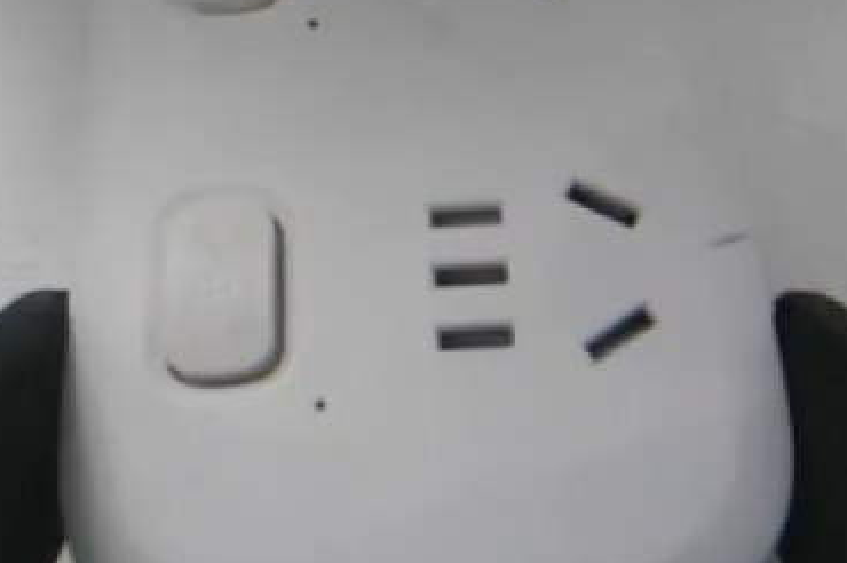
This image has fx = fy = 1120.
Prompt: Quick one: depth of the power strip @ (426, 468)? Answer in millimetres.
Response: 100 millimetres

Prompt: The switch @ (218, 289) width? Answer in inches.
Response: 0.5 inches

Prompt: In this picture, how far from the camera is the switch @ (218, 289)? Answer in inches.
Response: 4.2 inches

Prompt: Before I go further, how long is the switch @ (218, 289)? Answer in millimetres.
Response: 18 millimetres

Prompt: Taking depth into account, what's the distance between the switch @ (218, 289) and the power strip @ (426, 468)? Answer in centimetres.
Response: 2.6 centimetres

